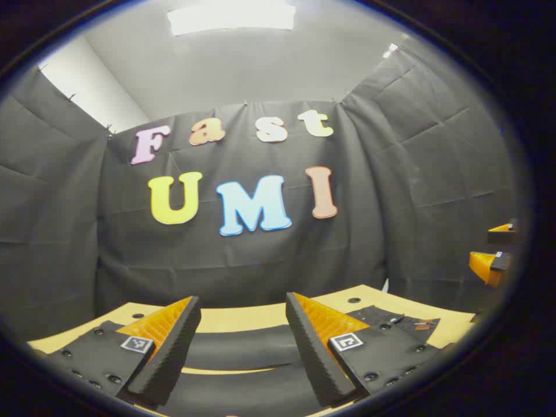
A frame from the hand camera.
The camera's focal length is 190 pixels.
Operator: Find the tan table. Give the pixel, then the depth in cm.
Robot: (242, 317), 63.2cm
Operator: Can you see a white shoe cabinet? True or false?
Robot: False.
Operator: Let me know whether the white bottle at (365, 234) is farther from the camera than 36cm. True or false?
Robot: Not found.
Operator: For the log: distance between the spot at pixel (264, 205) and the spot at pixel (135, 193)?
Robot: 96.1cm.
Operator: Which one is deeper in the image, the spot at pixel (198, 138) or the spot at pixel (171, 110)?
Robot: The spot at pixel (171, 110).
